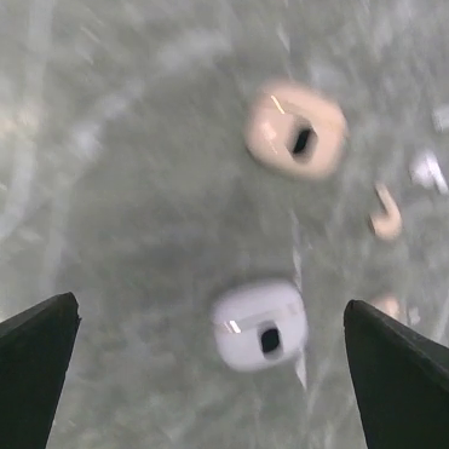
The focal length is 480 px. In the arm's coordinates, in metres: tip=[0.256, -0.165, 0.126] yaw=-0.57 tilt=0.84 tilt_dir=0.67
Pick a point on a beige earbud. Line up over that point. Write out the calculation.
Beige earbud: at (387, 224)
Spot straight below the gripper: (145, 264)
Offset right in the picture ≈ 0.144 m
Offset up in the picture ≈ 0.021 m
Picture right, in the arm's axes = (cos(yaw), sin(yaw)) = (cos(-0.57), sin(-0.57)) = (0.842, -0.540)
Picture up, in the arm's axes = (-sin(yaw), cos(yaw)) = (0.540, 0.842)
Move = offset right × picture right + offset up × picture up = 0.144 × (0.842, -0.540) + 0.021 × (0.540, 0.842) = (0.133, -0.060) m
New position = tip + move = (0.256, -0.165) + (0.133, -0.060) = (0.389, -0.225) m
Distance to move = √(0.133² + (-0.060)²) = 0.146 m
Lined up before moving (within 0.02 m)? 0.146 ≥ 0.02, so no
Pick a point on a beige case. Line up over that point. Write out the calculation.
Beige case: at (295, 130)
Spot straight below the gripper: (145, 264)
Offset right in the picture ≈ 0.073 m
Offset up in the picture ≈ 0.071 m
Picture right, in the arm's axes = (cos(yaw), sin(yaw)) = (cos(-0.57), sin(-0.57)) = (0.842, -0.540)
Picture up, in the arm's axes = (-sin(yaw), cos(yaw)) = (0.540, 0.842)
Move = offset right × picture right + offset up × picture up = 0.073 × (0.842, -0.540) + 0.071 × (0.540, 0.842) = (0.100, 0.020) m
New position = tip + move = (0.256, -0.165) + (0.100, 0.020) = (0.356, -0.145) m
Distance to move = √(0.100² + 0.020²) = 0.102 m
Lined up before moving (within 0.02 m)? 0.102 ≥ 0.02, so no
